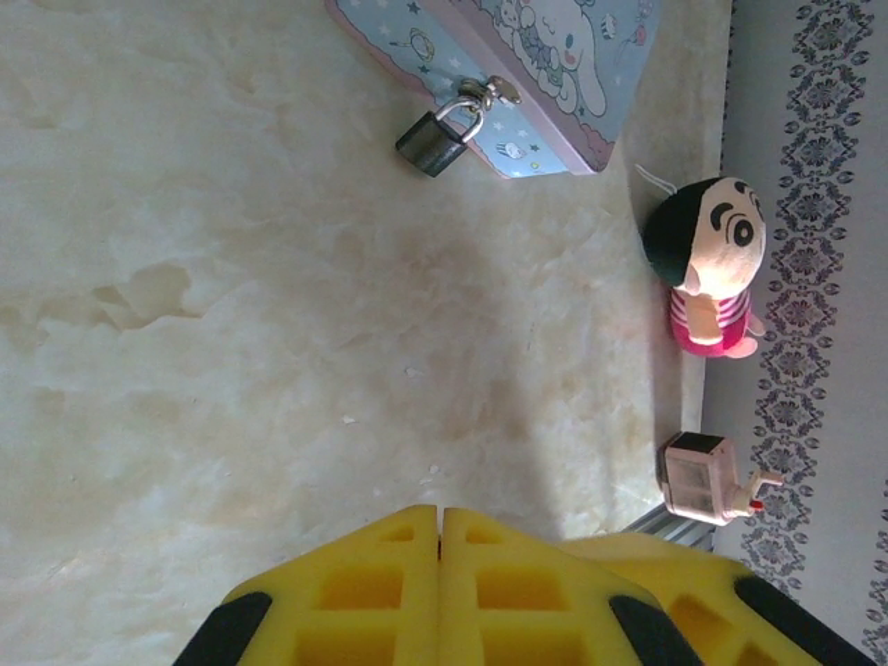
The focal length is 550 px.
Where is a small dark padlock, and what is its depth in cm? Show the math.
Pixel: (430, 144)
Opposite edges: (412, 163), (479, 100)
Size in the image = sqrt((479 - 412)^2 + (163 - 100)^2) = 92 px
True size: about 5.0 cm
Distance from the camera = focal length * true size / size in the image = 550 * 5.0 / 92 = 29.9 cm
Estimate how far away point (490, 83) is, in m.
0.28
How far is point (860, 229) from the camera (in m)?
0.57
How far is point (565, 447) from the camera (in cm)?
47.2
